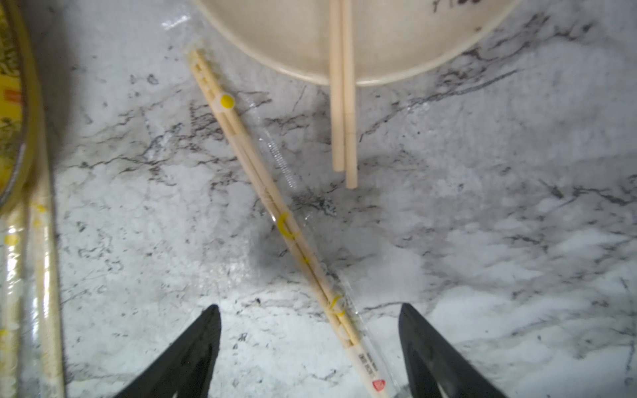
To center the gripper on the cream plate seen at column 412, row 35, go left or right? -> Right for the cream plate seen at column 412, row 35.
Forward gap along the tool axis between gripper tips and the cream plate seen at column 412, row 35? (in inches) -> Approximately 1.9 inches.
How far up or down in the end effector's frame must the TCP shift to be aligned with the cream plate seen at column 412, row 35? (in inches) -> It's 4.0 inches up in the gripper's frame.
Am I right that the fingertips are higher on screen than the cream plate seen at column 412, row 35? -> No.
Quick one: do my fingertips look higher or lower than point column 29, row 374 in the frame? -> The fingertips are higher in the frame.
